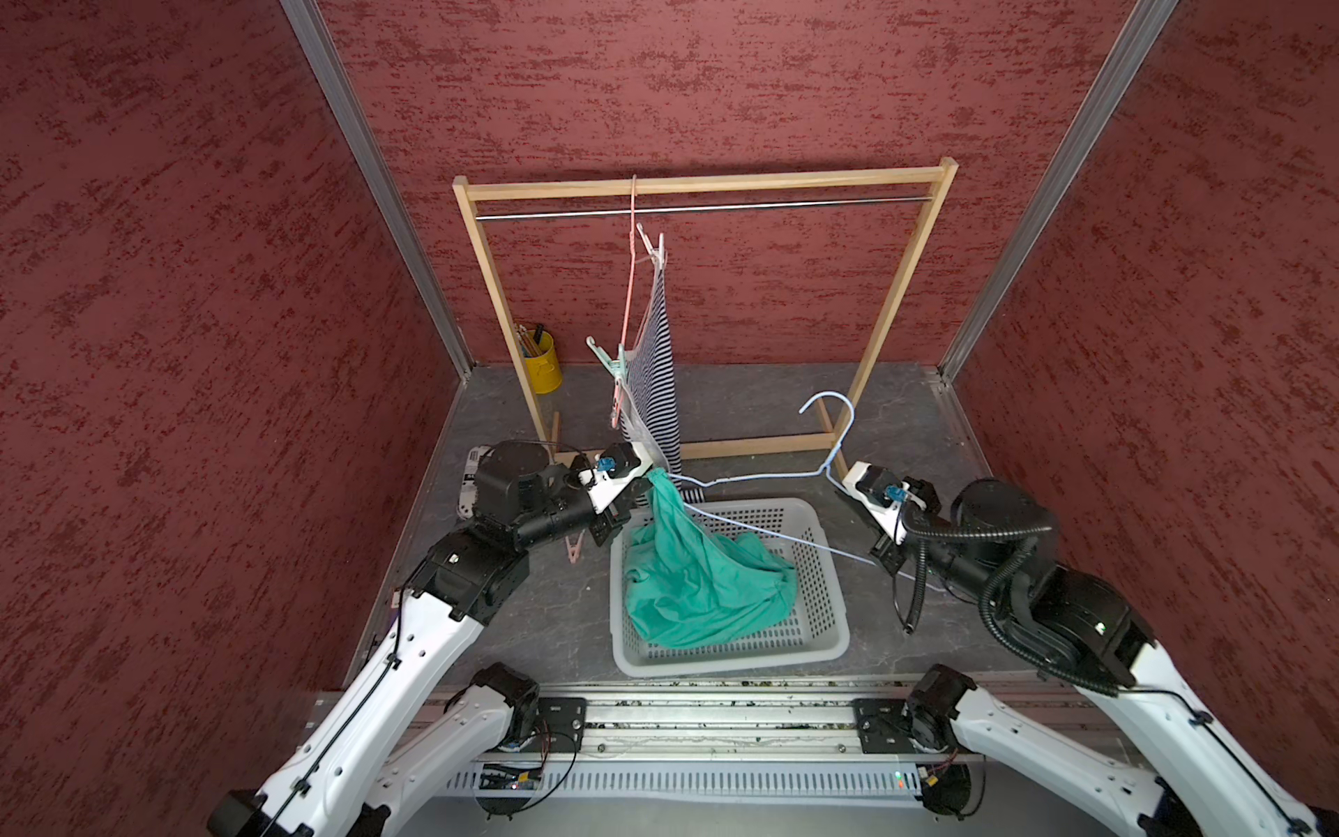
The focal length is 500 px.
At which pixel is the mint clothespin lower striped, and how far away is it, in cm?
(618, 367), 60.7 cm
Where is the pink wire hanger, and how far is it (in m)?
(616, 406), 0.595 m
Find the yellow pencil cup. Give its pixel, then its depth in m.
(545, 377), 1.123 m
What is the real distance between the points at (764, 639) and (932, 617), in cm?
29.8
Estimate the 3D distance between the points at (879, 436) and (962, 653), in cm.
44.8
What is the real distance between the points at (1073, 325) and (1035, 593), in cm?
65.7
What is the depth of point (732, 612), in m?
0.82
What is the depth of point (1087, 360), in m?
0.85
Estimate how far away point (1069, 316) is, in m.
0.89
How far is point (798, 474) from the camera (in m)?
0.60
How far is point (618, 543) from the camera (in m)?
0.84
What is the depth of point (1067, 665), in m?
0.41
